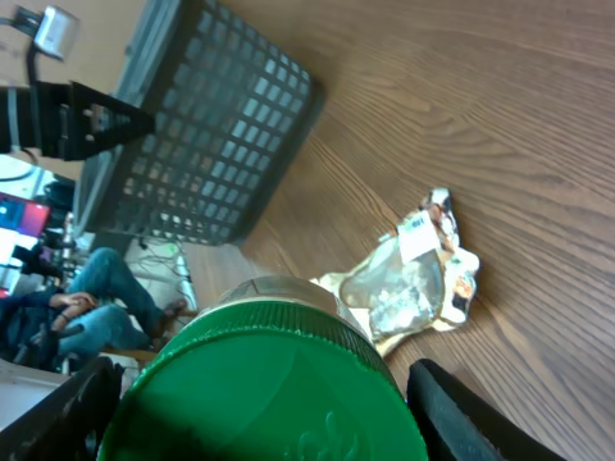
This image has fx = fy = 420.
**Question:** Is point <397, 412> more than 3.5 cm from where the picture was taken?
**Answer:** yes

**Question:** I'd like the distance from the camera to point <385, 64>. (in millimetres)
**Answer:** 596 mm

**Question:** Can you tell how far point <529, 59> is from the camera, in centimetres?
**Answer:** 42.3 cm

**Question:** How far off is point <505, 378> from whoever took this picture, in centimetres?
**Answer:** 35.6 cm

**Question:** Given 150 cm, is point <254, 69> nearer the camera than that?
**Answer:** yes

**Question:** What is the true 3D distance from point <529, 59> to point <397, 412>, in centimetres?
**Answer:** 44.7 cm

